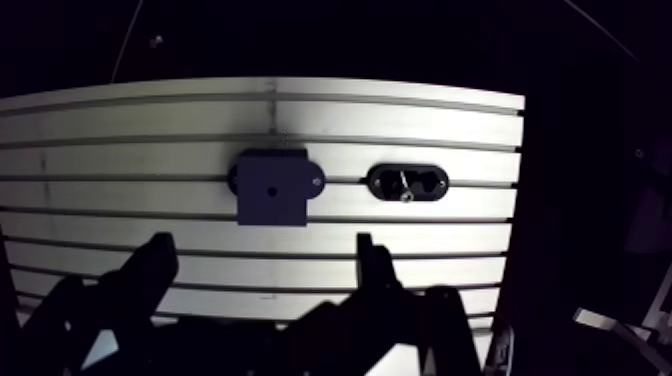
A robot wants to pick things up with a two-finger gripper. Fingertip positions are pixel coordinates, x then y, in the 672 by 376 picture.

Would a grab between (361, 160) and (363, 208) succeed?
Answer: No

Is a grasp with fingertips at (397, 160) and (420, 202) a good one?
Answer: Yes

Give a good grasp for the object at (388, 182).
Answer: [[411, 158], [412, 207]]

